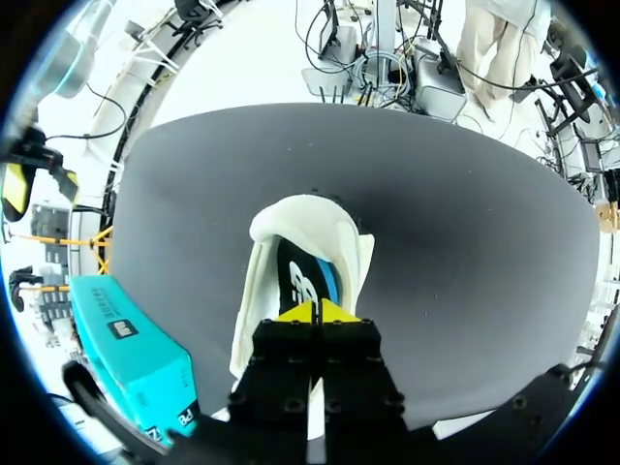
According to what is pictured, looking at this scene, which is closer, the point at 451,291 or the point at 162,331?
the point at 451,291

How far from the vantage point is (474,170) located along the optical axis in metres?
0.178

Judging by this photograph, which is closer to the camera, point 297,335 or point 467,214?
point 297,335

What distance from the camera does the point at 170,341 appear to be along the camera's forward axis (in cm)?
25.3

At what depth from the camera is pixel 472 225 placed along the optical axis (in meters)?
0.175

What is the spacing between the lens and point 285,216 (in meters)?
0.117

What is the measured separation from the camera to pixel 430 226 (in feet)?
0.615

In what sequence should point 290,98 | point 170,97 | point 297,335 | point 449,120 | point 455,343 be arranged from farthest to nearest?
point 170,97 > point 290,98 > point 449,120 > point 455,343 > point 297,335

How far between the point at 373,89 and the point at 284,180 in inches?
36.02

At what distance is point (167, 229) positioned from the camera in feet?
0.899

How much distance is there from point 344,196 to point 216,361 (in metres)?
0.299

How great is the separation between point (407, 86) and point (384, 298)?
99.3 cm

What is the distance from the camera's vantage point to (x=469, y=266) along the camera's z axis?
17.3 cm

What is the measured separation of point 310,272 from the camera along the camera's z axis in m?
0.116

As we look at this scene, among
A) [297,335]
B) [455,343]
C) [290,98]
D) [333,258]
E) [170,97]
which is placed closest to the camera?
[297,335]

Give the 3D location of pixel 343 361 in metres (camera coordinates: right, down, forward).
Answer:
(0.011, 0.051, 0.065)

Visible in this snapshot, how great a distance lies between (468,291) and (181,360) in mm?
417

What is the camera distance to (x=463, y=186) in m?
0.181

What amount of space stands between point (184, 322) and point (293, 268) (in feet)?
0.879

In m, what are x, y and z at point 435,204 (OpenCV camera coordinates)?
(0.127, -0.024, 0.188)

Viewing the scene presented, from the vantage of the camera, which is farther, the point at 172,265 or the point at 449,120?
the point at 449,120

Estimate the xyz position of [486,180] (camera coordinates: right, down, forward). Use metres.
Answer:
(0.203, -0.056, 0.173)

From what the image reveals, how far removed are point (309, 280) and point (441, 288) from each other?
0.154 metres
